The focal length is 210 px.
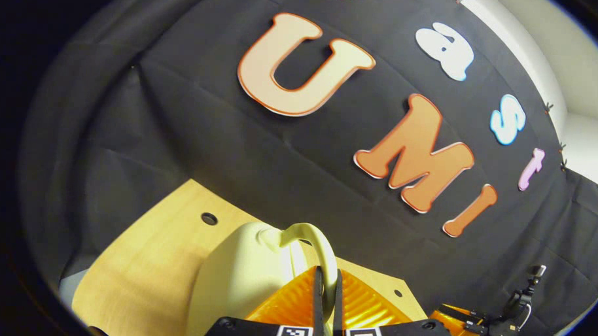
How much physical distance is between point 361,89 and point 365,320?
25.60 inches

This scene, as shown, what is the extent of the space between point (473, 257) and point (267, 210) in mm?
1022

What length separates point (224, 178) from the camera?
733 millimetres

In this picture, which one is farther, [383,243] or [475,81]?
[383,243]

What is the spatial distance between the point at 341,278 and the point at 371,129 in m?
0.600

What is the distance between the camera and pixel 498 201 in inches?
25.81

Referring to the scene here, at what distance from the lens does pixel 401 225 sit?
0.787 meters

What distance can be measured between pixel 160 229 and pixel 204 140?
0.363m

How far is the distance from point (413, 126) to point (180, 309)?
891mm

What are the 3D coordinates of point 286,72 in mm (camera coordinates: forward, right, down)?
(578, -46, -328)

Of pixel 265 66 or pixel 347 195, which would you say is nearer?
pixel 265 66

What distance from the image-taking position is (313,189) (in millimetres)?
734

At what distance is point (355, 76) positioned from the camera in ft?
1.874

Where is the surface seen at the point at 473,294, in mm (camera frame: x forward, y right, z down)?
(580, 850, 728)

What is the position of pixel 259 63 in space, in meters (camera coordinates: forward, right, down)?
(0.567, -0.134, -0.367)

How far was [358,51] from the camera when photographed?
1.754ft

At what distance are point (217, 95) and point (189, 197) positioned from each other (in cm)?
42.8

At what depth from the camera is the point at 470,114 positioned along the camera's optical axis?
576 millimetres

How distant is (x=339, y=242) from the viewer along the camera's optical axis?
0.837 m

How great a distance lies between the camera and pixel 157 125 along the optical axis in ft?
2.132
